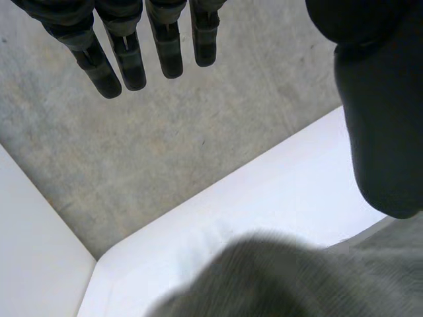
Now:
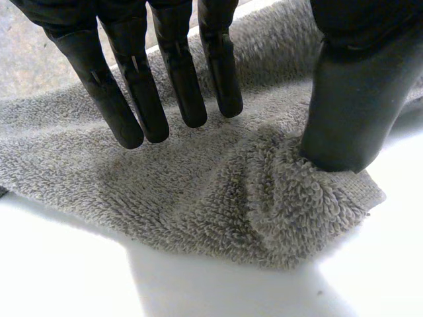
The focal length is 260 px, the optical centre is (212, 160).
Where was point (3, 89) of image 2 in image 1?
[166, 187]
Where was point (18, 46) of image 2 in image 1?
[182, 147]
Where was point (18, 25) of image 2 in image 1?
[185, 128]
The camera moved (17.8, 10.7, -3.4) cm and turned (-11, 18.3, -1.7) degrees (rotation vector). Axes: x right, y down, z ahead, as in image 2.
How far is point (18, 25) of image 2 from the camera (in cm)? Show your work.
In image 1: (185, 128)
Lens distortion: small
Without the rotation = (185, 128) rotated by (11, -18.3, 1.7) degrees = (93, 67)
Parallax in x = 93 - 18 = 75 px
Pixels from centre = 93 - 212 = -119 px
Depth = (focal length × move right - pixels from centre × move ahead) / parallax = (260 × 17.8 - (-119) × (-3.4)) / 75 = (4628 - 404.6) / 75 = 4223.4 / 75 = 56.3 cm
